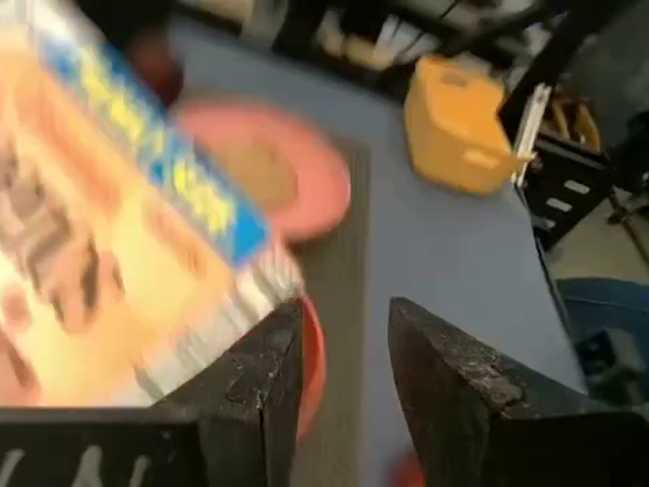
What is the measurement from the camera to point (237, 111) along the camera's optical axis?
1.545 ft

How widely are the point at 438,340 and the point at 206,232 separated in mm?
131

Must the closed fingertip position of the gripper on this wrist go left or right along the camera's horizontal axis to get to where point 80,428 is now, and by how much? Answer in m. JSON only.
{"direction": "left", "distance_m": 0.026}

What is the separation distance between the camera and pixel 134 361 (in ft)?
0.56

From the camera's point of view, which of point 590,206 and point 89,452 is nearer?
point 89,452

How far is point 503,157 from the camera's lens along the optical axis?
0.53 meters

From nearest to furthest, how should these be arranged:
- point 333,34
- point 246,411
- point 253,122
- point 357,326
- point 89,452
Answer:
point 89,452, point 246,411, point 357,326, point 253,122, point 333,34

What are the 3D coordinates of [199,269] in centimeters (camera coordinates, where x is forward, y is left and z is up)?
(18.5, 5.3, -1.1)

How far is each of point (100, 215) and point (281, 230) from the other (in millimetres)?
207

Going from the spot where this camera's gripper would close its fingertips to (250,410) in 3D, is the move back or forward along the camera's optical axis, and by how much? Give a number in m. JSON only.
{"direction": "back", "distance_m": 0.049}

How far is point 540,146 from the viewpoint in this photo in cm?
74.8

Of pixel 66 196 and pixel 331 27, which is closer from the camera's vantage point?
pixel 66 196

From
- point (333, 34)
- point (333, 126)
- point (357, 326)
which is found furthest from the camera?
point (333, 34)

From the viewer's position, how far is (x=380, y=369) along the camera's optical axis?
0.35 meters

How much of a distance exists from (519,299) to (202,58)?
46.9cm

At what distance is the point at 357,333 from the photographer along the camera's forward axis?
362 millimetres

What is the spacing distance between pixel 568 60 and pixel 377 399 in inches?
22.11

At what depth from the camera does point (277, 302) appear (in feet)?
0.63

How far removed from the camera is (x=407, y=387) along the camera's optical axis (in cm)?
9.1

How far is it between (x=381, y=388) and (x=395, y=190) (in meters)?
0.26

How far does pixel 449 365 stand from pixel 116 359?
14.3cm

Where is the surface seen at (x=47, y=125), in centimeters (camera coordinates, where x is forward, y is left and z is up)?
(19.4, 12.5, 5.4)

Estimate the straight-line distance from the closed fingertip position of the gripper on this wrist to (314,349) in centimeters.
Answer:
15.6

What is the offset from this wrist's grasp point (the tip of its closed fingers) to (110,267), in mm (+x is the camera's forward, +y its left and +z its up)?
(69, 96, 10)

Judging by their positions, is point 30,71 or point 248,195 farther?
point 248,195

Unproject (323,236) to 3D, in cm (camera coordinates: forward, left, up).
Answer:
(41.8, 0.1, 0.7)

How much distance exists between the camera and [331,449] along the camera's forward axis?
29.0 cm
